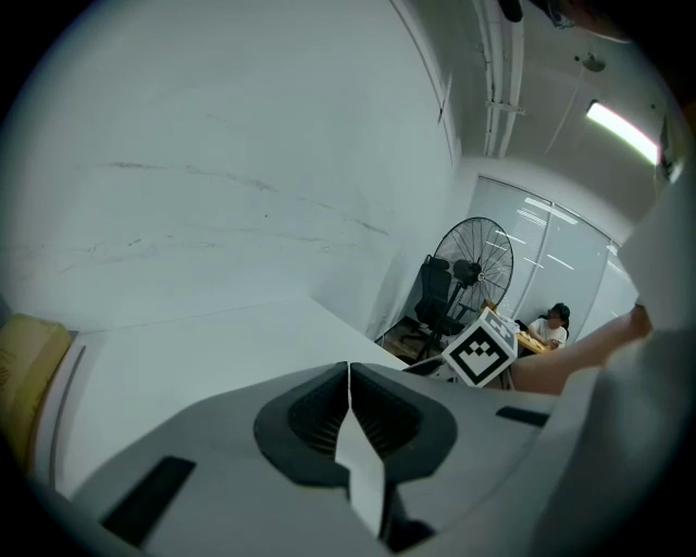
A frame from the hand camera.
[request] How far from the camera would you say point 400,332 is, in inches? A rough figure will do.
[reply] 78 in
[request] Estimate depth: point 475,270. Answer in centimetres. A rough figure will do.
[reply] 97 cm
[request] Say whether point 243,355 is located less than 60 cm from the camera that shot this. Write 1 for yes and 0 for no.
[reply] 1
